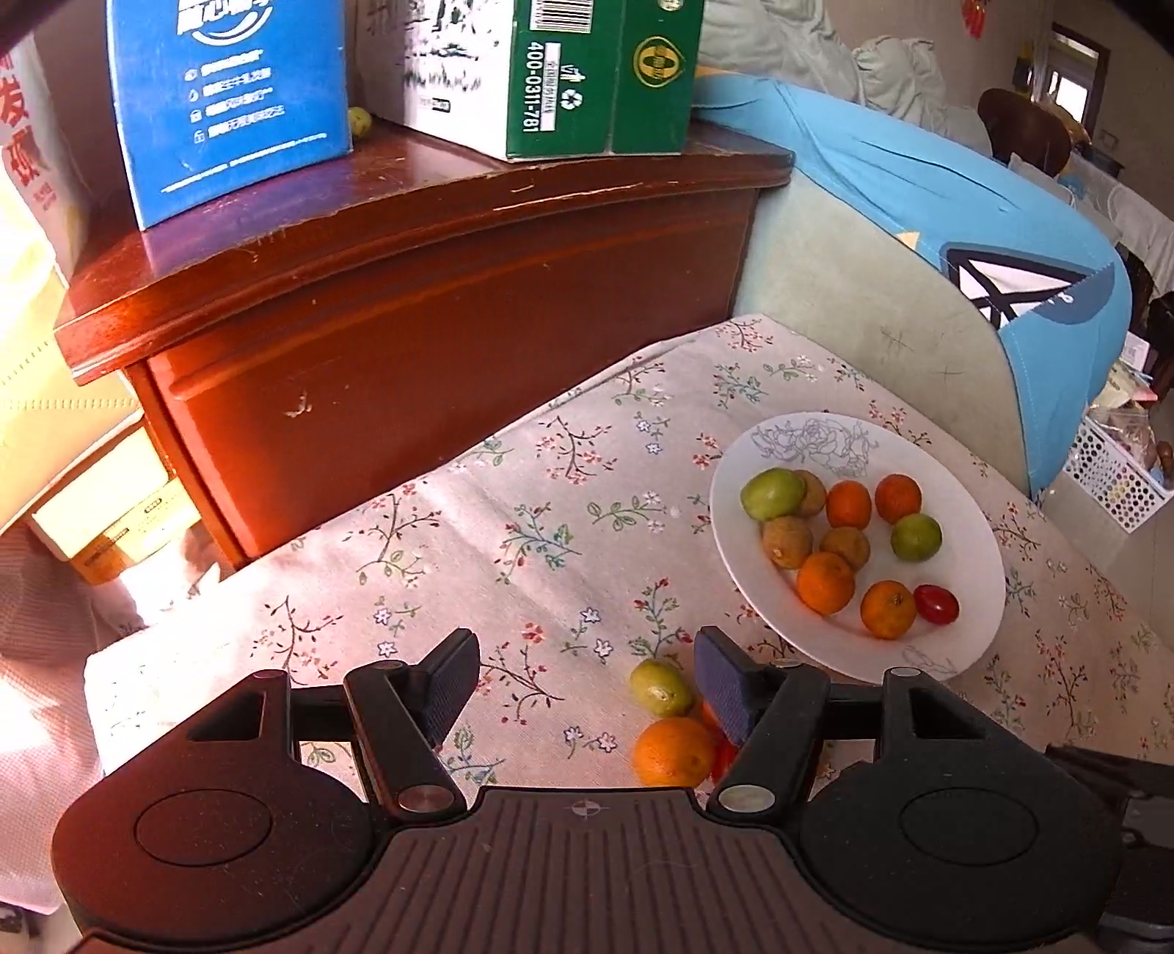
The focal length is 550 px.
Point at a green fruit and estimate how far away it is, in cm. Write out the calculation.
Position in the image: (772, 494)
Opposite edges: (766, 470), (781, 516)
Apparent size = sqrt((781 - 766)**2 + (516 - 470)**2) = 48 px
True size ~ 2.6 cm
Distance from the camera = focal length * true size / apparent size = 550 * 2.6 / 48 = 29.8 cm
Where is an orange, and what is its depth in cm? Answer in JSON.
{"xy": [674, 753], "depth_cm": 19.9}
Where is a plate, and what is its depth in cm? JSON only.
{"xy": [837, 448], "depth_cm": 34.8}
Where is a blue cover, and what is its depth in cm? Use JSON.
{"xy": [996, 253], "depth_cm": 27.4}
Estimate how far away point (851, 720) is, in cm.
8.2
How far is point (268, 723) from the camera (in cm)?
7.3
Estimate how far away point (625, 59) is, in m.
0.205
